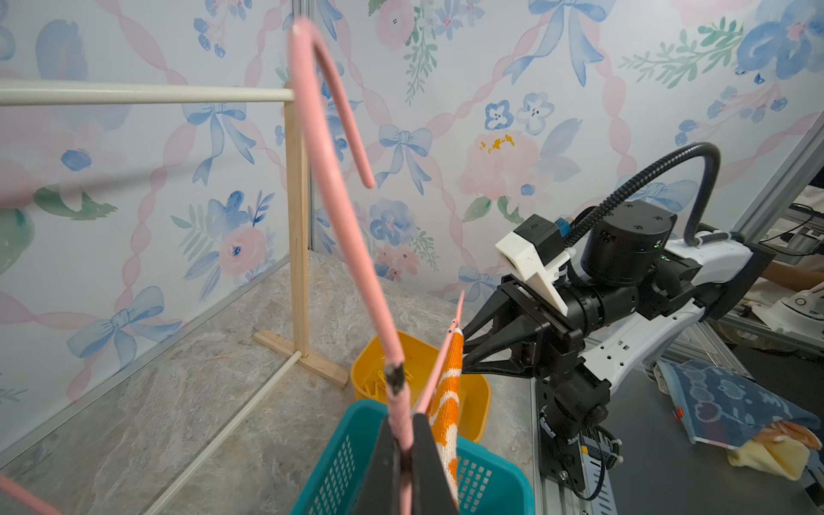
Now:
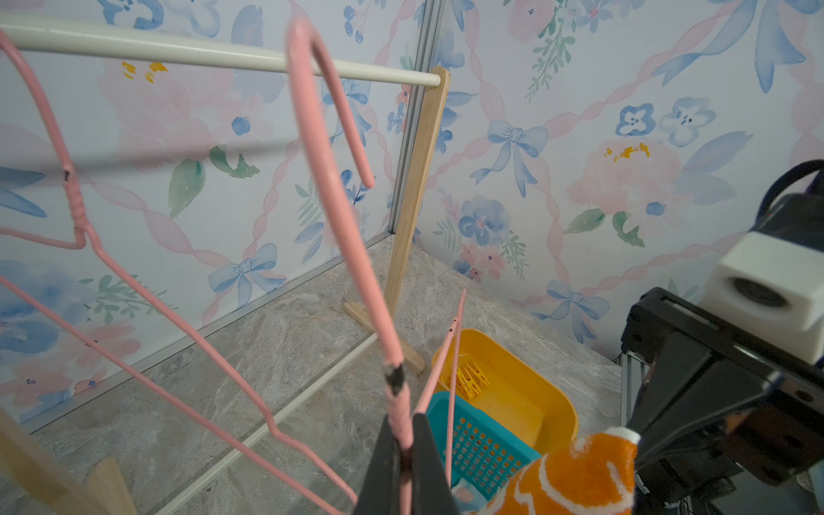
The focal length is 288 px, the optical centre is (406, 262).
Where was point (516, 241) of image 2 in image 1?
[424, 236]
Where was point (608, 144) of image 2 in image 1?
[482, 138]
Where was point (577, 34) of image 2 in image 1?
[438, 41]
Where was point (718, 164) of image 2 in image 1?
[564, 147]
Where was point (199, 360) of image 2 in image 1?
[67, 445]
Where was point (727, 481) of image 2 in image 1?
[602, 407]
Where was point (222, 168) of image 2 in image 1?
[58, 212]
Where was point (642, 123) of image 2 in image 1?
[503, 117]
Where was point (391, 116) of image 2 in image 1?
[279, 129]
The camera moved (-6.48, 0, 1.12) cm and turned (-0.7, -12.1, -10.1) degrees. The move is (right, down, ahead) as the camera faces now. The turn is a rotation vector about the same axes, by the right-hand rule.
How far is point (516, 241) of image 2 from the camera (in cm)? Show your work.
Match in image 1: (424, 236)
Lens distortion: small
With the camera's turn undone = (424, 236) rotated by (0.7, 12.1, 10.1) degrees = (491, 241)
Parallax in x = 491 - 516 = -25 px
Pixels from centre = 491 - 406 = 85 px
Depth = (focal length * move right - pixels from centre * move ahead) / parallax = (288 * (-6.48) - 85 * 1.12) / (-25) = (-1866.24 - 95.2) / (-25) = -1961.44 / (-25) = 78.5 cm
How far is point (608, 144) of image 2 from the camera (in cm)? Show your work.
Match in image 1: (482, 138)
Lens distortion: small, but non-square pixels can throw off triangulation
Estimated depth ≈ 59.6 cm
